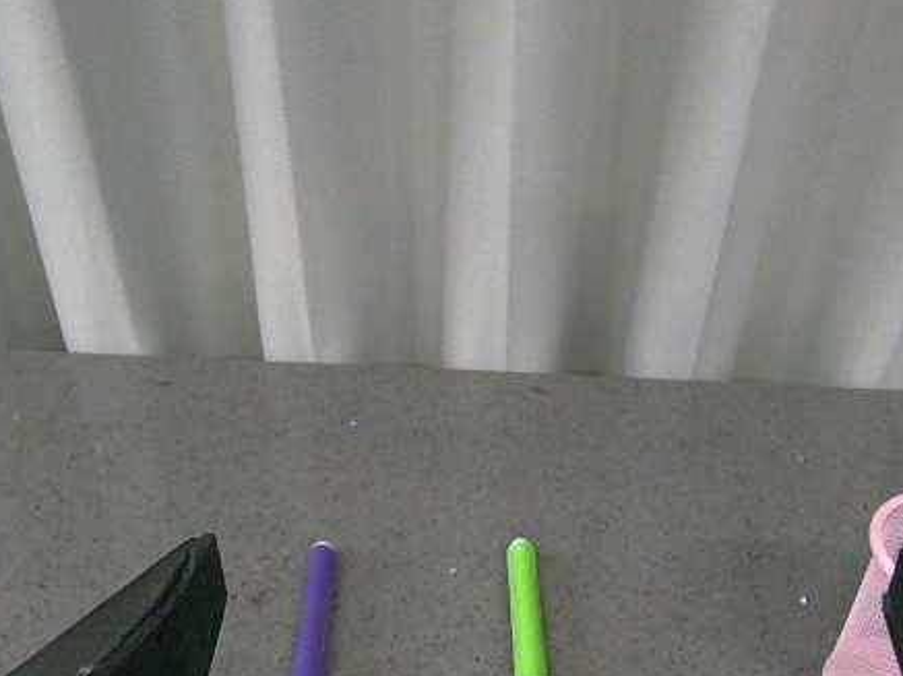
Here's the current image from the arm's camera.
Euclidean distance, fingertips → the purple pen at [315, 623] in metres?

approx. 0.335 m

